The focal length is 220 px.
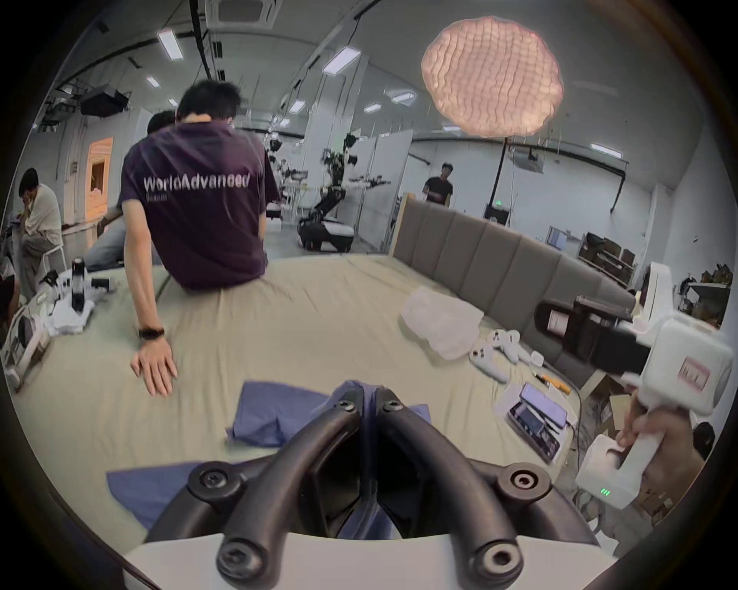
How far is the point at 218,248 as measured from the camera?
1.616 feet

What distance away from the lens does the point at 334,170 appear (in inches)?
92.10

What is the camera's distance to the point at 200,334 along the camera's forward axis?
15.29 inches

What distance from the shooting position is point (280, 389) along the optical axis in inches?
13.27

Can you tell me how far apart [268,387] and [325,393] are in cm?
10.3

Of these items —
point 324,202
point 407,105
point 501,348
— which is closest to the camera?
point 501,348

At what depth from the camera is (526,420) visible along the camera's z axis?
345 mm

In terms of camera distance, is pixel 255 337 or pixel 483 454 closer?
pixel 483 454

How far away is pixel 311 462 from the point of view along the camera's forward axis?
0.054 metres

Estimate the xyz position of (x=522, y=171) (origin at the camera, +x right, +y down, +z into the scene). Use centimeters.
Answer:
(458.6, -372.8, 480.8)

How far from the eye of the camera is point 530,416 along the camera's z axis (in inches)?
13.89

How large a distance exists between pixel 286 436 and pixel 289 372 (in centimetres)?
13.6

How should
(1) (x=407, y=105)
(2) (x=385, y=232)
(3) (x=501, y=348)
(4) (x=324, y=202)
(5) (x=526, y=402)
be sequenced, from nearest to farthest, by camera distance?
(5) (x=526, y=402), (3) (x=501, y=348), (4) (x=324, y=202), (2) (x=385, y=232), (1) (x=407, y=105)

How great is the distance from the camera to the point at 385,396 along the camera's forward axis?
0.093 m

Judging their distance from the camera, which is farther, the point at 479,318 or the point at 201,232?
the point at 479,318

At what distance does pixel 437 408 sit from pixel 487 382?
18.4cm

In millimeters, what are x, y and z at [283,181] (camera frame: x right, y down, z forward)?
(-1572, -2090, 3427)

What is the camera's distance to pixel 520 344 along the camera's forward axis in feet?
2.078

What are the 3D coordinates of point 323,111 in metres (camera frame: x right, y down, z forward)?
(-1.201, -4.783, 4.251)

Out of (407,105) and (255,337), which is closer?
(255,337)

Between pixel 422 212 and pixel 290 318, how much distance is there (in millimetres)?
810

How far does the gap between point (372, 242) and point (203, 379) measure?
3.038 m

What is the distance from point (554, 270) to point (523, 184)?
6.727m
